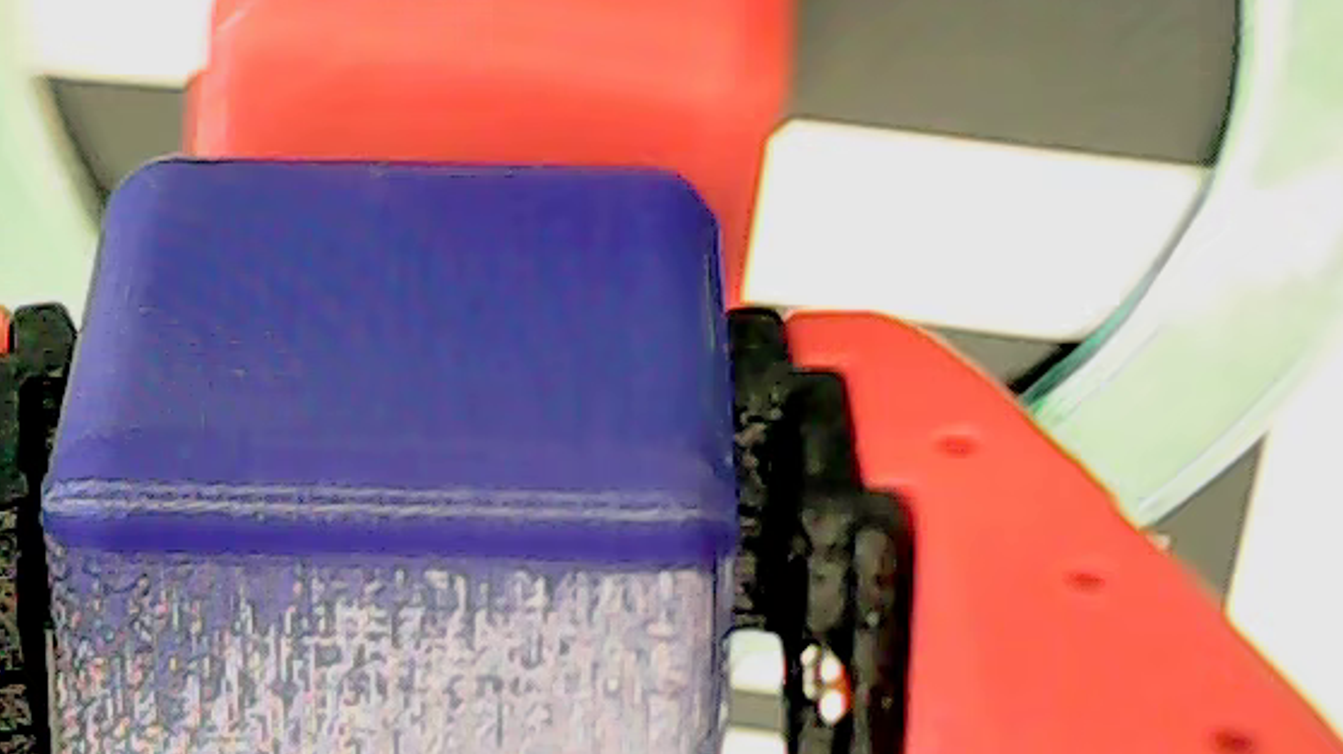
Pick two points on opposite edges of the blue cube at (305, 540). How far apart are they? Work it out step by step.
True span ≈ 4.3 cm
Edges: (49, 540), (733, 540)
Span in pixels = 733 - 49 = 684 px
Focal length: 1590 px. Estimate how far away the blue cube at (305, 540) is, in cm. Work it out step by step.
Depth = focal length · true span / span in pixels = 1590 · 4.3 / 684 = 10.0 cm
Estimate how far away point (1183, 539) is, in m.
0.206
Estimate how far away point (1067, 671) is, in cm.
9.2
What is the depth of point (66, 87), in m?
0.192
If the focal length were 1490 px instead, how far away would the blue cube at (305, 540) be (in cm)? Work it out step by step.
Depth = focal length · true span / span in pixels = 1490 · 4.3 / 684 = 9.4 cm
